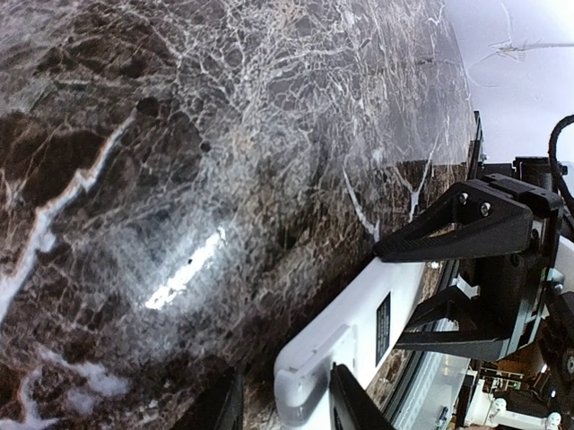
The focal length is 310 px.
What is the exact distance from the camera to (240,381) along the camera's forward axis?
3.66 inches

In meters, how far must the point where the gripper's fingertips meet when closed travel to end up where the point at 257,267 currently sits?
0.039

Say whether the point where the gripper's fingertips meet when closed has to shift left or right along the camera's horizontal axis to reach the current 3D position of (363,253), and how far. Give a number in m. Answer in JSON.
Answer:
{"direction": "right", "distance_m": 0.041}

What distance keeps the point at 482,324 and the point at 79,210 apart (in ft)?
0.668

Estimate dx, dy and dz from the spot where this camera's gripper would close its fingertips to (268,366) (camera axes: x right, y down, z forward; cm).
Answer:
(-0.7, 0.3, 1.5)

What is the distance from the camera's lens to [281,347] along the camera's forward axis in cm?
11.2

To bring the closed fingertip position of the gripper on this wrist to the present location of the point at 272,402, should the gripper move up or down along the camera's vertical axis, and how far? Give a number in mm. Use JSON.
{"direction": "down", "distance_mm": 22}

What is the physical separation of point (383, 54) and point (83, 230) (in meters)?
0.193

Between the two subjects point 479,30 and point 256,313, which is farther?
point 479,30

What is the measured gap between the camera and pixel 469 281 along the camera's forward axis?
0.179m

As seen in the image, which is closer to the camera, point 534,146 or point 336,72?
point 336,72

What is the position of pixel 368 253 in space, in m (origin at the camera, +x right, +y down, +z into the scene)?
(0.047, 0.020, 0.159)

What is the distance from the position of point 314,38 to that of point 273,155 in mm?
63

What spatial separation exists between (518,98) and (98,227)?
2.288ft

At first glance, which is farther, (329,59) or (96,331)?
(329,59)

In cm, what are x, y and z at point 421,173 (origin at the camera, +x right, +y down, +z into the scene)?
(11.1, -3.4, 22.2)

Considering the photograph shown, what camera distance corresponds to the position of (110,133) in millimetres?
66

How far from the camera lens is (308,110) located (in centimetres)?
11.9

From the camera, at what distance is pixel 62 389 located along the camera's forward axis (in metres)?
0.055

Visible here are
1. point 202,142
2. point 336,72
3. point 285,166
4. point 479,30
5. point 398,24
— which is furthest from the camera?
point 479,30

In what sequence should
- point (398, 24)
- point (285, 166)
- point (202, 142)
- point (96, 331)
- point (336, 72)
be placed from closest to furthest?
point (96, 331)
point (202, 142)
point (285, 166)
point (336, 72)
point (398, 24)

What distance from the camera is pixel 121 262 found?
6.9 cm

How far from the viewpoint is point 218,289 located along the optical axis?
0.298ft

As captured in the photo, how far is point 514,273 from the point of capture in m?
0.133

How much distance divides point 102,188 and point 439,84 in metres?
0.333

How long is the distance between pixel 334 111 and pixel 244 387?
4.72 inches

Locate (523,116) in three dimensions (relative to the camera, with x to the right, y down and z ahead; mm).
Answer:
(503, -207, 473)
